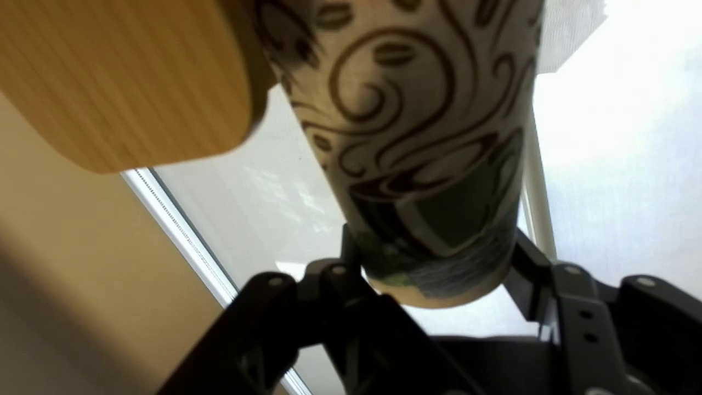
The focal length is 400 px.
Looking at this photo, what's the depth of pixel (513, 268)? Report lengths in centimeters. 14.4
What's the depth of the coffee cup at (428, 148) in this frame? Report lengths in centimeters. 8.9
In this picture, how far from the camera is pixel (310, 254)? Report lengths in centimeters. 100.6
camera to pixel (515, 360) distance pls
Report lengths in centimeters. 8.7
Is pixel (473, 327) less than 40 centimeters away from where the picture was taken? no
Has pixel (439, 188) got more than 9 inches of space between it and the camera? no
